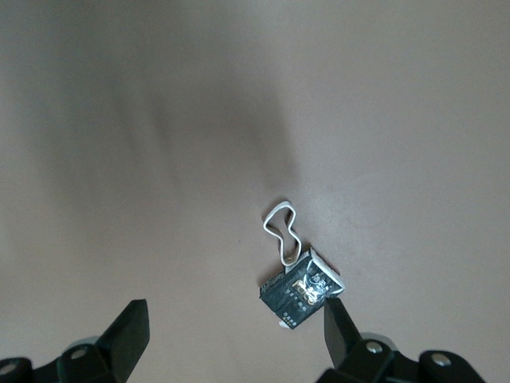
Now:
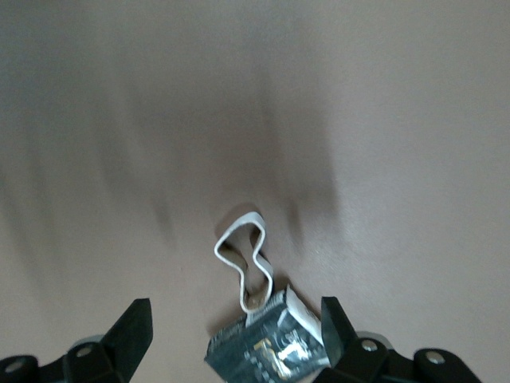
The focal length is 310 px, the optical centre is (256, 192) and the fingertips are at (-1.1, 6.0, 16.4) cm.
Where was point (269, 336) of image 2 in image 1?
[302, 277]
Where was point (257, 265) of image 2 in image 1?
[290, 234]
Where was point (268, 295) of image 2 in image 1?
[299, 253]
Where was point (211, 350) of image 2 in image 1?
[263, 291]
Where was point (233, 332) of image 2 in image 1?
[278, 278]
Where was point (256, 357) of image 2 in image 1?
[293, 292]
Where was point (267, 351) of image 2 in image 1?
[300, 287]
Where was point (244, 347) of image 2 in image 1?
[286, 286]
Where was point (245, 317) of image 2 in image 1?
[284, 268]
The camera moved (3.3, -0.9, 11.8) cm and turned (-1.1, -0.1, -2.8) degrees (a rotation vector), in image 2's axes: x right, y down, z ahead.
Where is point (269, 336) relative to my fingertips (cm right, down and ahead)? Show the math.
Match in image 1: (302, 277)
Lens distortion: small
With the camera's turn undone = (302, 277) rotated by (1.1, 0.1, 2.8) degrees = (298, 273)
Disparity in y = 273 - 336 = -63 px
Pixels from centre = 273 - 192 = 81 px
Depth = (focal length · move down - pixels from centre · move ahead) / disparity = (310 · (-0.9) - 81 · 11.8) / (-63) = (-279 - 955.8) / (-63) = -1234.8 / (-63) = 19.6 cm
Right of the camera = (x - centre x) · depth / focal length = (269 - 256) · 19.6 / 310 = 0.8 cm
Down from the camera = (y - centre y) · depth / focal length = (336 - 192) · 19.6 / 310 = 9.1 cm
From the fingertips = (right, down, depth) - fingertips = (0.8, 9.1, 19.6) - (-1.1, 6.0, 16.4) = (1.9, 3.1, 3.2) cm
Between the fingers? no
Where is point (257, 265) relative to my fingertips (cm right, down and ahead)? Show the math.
Match in image 1: (290, 234)
Lens distortion: small
With the camera's turn undone = (290, 234) rotated by (1.1, 0.1, 2.8) degrees = (289, 230)
Disparity in y = 230 - 265 = -35 px
Pixels from centre = 230 - 192 = 38 px
Depth = (focal length · move down - pixels from centre · move ahead) / disparity = (310 · (-0.9) - 38 · 11.8) / (-35) = (-279 - 448.4) / (-35) = -727.4 / (-35) = 20.8 cm
Right of the camera = (x - centre x) · depth / focal length = (257 - 256) · 20.8 / 310 = 0.1 cm
Down from the camera = (y - centre y) · depth / focal length = (265 - 192) · 20.8 / 310 = 4.9 cm
From the fingertips = (right, down, depth) - fingertips = (0.1, 4.9, 20.8) - (-1.1, 6.0, 16.4) = (1.2, -1.1, 4.4) cm
Between the fingers? no
